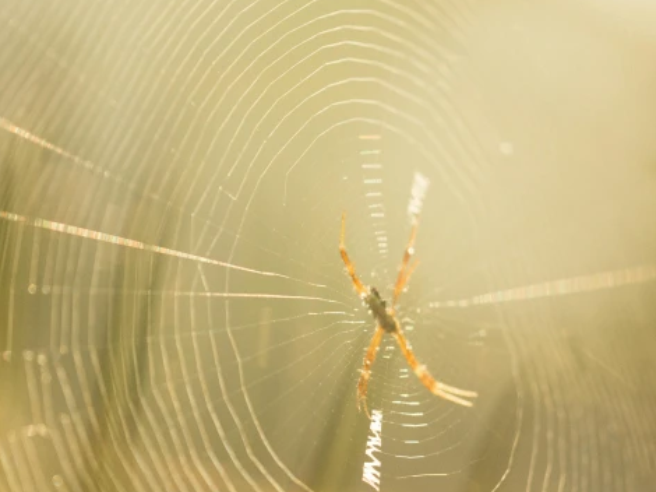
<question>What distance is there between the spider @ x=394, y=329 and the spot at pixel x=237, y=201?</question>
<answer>3.1 cm</answer>
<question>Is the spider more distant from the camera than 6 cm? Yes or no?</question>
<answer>yes</answer>
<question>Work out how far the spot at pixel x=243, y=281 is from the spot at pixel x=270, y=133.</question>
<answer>1.9 cm</answer>
